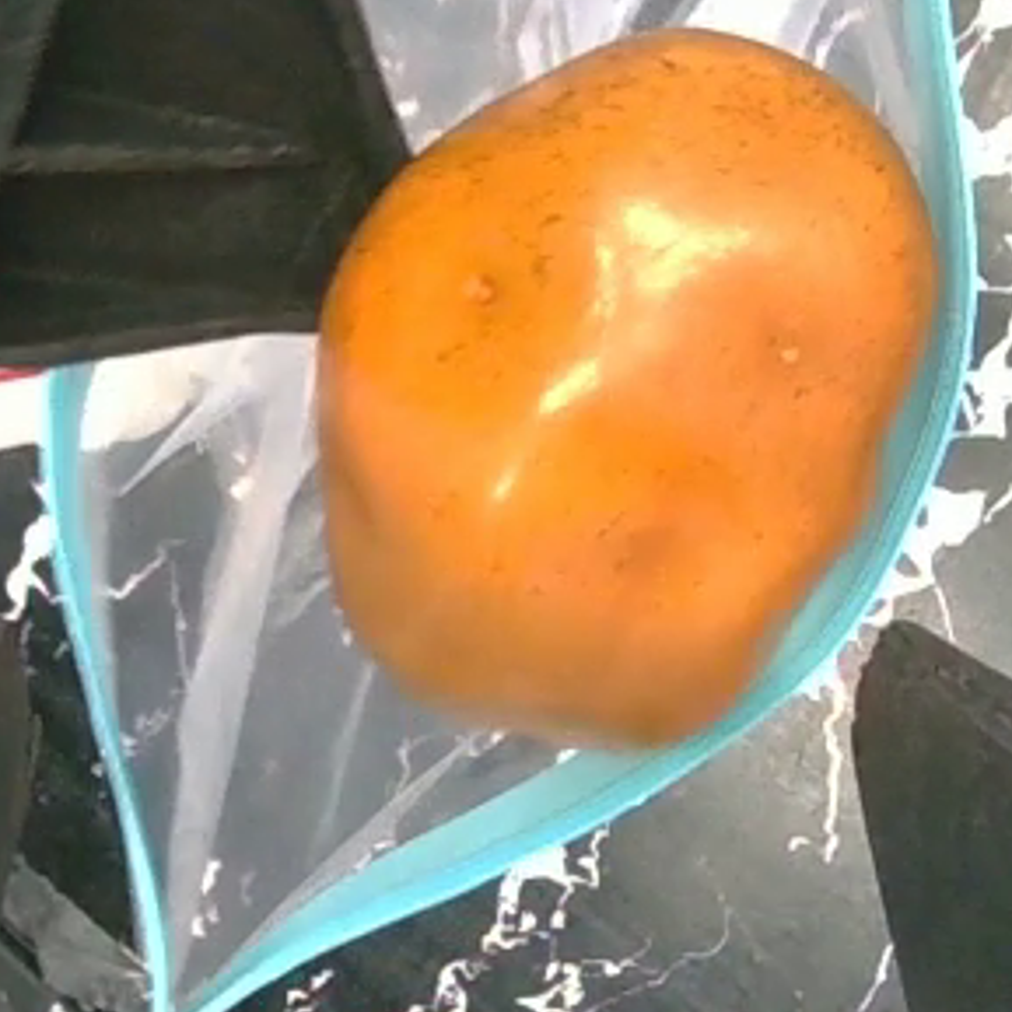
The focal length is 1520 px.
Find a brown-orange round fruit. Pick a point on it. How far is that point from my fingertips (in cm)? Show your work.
Where the fingertips would meet: at (438, 651), depth ≈ 14.9 cm
Brown-orange round fruit: at (618, 372), depth ≈ 15.5 cm
Ahead = object depth − fingertip depth = 15.5 − 14.9 = 0.6 cm
Right of the fingertips ≈ 1.8 cm
Down from the fingertips ≈ -2.8 cm
Distance = √(ahead² + right² + down²) = √(0.6² + 1.8² + (-2.8)²) = 3.4 cm
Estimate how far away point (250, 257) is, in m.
0.18
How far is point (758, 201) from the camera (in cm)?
15.5
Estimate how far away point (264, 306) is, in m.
0.18
